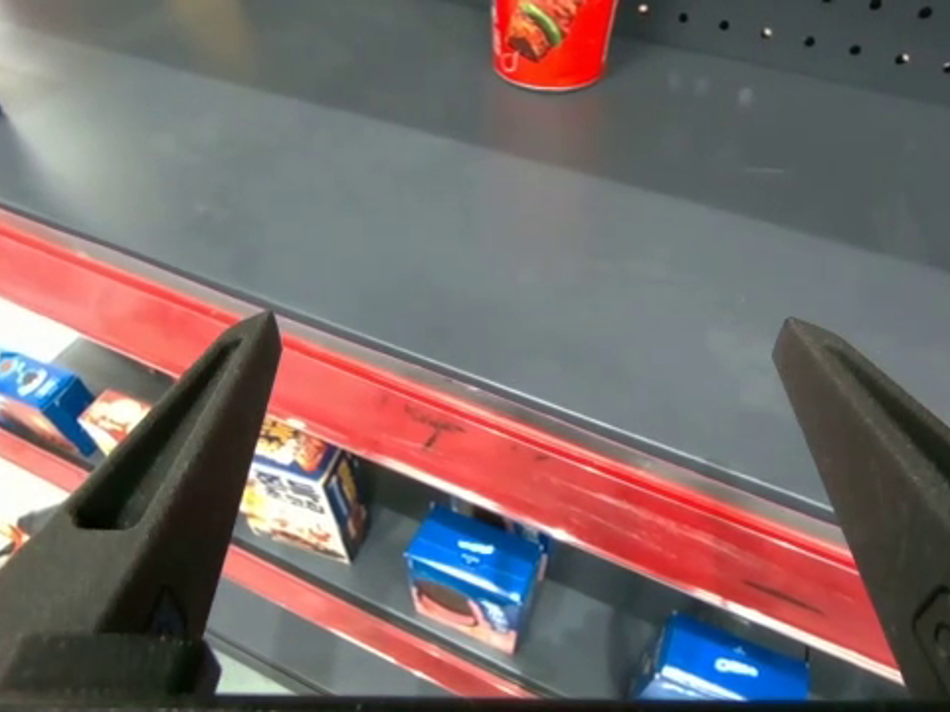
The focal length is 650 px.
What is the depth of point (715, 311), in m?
0.279
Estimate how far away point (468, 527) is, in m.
0.505
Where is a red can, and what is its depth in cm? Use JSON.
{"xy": [553, 32], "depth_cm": 35.9}
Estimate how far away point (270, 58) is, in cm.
39.4
